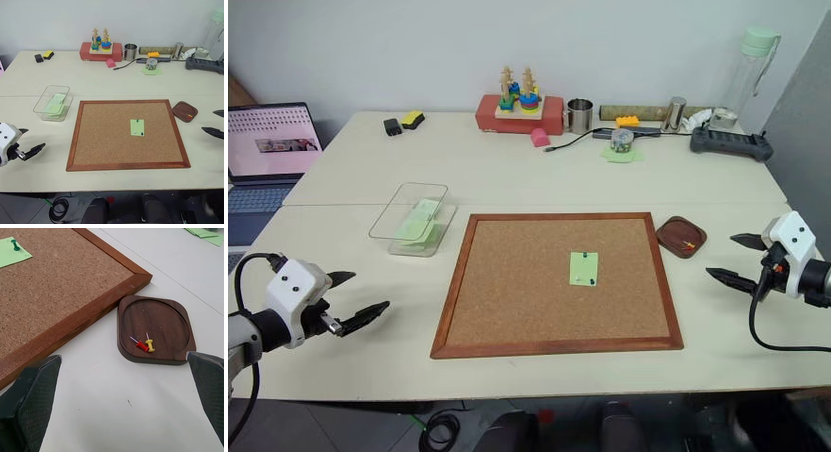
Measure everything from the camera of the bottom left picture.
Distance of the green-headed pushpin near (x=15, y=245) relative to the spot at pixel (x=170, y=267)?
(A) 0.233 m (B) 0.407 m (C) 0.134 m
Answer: A
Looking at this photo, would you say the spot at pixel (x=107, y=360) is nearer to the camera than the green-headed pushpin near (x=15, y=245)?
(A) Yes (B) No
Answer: A
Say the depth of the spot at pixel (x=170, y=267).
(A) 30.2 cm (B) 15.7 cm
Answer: A
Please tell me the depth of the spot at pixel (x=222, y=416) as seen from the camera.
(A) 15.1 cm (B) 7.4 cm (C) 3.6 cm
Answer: B
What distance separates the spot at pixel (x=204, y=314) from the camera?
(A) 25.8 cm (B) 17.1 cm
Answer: A
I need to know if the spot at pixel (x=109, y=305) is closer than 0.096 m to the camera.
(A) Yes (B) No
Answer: B
